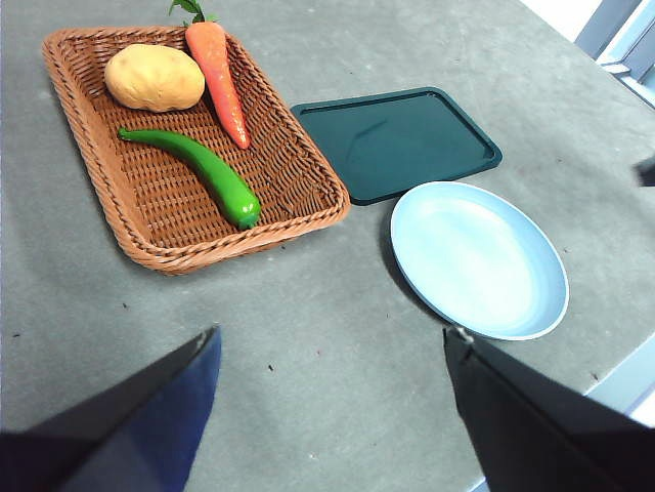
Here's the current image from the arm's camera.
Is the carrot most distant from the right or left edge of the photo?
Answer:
right
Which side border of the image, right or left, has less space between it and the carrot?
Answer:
left
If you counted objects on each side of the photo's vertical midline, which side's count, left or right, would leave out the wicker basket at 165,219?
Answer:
right
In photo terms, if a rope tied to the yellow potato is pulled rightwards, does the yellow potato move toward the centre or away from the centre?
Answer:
toward the centre
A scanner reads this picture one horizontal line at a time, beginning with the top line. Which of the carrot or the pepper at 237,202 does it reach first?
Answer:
the carrot
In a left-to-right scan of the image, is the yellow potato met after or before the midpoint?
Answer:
before
